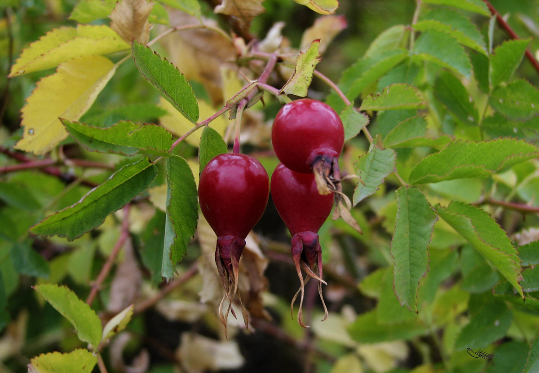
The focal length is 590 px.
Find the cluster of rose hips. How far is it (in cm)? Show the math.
Position in the image: (289, 190)
Endpoints: (219, 313), (324, 103)
Apparent span = √((324 - 219)² + (313 - 103)²) = 235 px
Actual span ≈ 5.0 cm
Distance from the camera = focal length · actual span / apparent span = 590 · 5.0 / 235 = 12.6 cm
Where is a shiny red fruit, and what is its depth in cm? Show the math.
Position in the image: (232, 194)
Endpoints: (229, 235), (236, 154)
Apparent span = √((236 - 229)² + (235 - 154)²) = 81 px
Actual span ≈ 1.7 cm
Distance from the camera = focal length · actual span / apparent span = 590 · 1.7 / 81 = 12.4 cm
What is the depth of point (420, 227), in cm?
13.6
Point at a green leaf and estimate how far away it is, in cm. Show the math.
Position in the image: (99, 203)
Endpoints: (42, 236), (156, 167)
Apparent span = √((156 - 42)² + (236 - 167)²) = 133 px
Actual span ≈ 2.9 cm
Distance from the camera = focal length · actual span / apparent span = 590 · 2.9 / 133 = 12.9 cm
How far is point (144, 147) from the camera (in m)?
0.128
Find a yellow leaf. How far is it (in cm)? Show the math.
Position in the image: (67, 47)
Endpoints: (11, 67), (117, 34)
Apparent span = √((117 - 11)² + (67 - 34)²) = 111 px
Actual span ≈ 2.9 cm
Distance from the camera = focal length · actual span / apparent span = 590 · 2.9 / 111 = 15.4 cm
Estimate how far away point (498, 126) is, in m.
0.174
